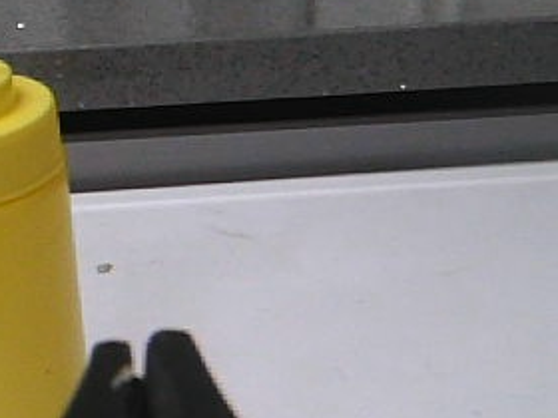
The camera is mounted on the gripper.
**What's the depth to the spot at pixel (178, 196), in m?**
approximately 0.587 meters

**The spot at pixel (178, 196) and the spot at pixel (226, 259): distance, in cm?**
approximately 7.9 centimeters

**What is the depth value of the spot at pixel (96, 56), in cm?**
approximately 56.3 centimeters

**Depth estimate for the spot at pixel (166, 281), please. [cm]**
approximately 50.4 centimeters

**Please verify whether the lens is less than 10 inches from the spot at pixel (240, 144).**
no

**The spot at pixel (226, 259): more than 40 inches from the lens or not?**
no

